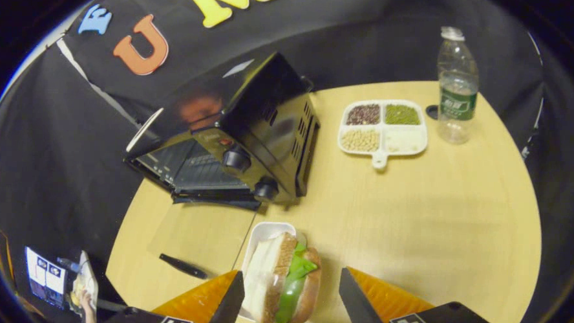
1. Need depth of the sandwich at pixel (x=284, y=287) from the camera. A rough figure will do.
Roughly 15 cm.
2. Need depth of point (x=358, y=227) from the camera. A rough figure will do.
Roughly 26 cm.
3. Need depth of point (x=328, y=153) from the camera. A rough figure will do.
Roughly 39 cm.
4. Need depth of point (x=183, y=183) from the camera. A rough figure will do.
Roughly 47 cm.
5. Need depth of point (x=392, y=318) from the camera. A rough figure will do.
Roughly 6 cm.
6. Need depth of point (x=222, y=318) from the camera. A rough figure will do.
Roughly 7 cm.
